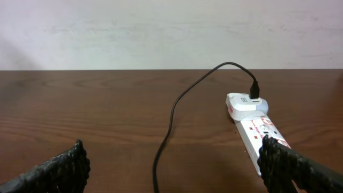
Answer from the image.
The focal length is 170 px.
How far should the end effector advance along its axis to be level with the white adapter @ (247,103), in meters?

0.218 meters

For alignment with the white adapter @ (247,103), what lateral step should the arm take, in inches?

right 5.7 inches

